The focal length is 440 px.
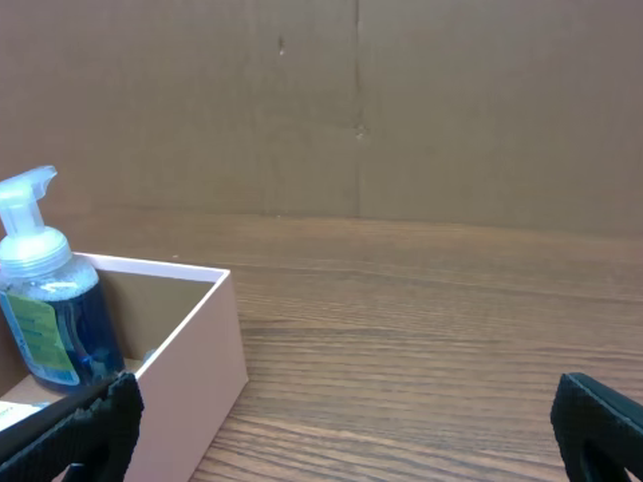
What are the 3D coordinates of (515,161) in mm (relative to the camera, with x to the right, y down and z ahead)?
(252, -104, 553)

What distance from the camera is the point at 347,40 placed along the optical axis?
535 mm

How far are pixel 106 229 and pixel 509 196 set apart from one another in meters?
0.572

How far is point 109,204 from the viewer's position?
28.66 inches

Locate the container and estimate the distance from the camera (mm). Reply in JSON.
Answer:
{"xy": [204, 355], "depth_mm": 282}

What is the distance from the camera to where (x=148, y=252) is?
57.1cm

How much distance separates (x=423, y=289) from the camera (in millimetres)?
465

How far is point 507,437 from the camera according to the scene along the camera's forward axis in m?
0.294

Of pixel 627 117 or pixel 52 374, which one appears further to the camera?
pixel 627 117

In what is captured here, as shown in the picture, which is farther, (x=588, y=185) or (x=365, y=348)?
(x=588, y=185)

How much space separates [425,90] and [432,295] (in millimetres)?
262

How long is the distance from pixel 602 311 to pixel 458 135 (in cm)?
26.8

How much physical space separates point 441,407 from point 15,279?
1.038 feet

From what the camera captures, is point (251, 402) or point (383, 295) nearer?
point (251, 402)

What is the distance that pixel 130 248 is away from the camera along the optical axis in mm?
585

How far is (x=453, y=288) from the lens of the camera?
46.5 centimetres

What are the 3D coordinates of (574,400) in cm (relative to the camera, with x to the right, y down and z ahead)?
(5.1, 3.2, 8.5)

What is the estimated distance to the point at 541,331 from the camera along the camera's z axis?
0.393m
